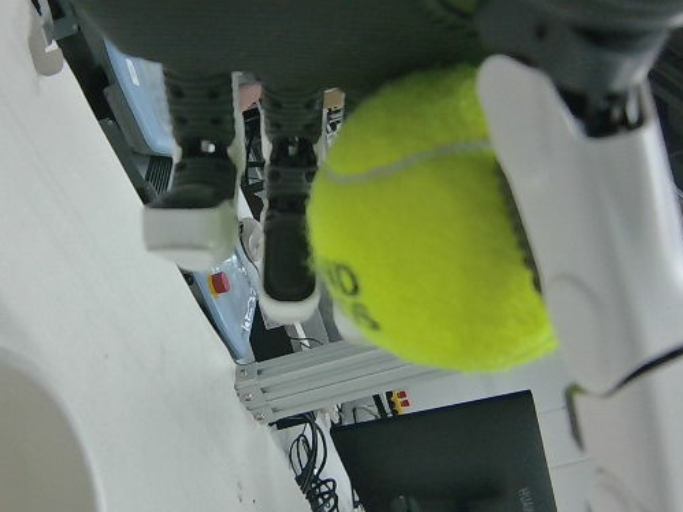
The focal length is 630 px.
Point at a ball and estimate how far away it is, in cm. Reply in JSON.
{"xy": [420, 259], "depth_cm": 10.1}
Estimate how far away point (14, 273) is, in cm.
35.2
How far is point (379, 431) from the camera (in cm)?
101.7
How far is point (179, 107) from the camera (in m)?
0.156
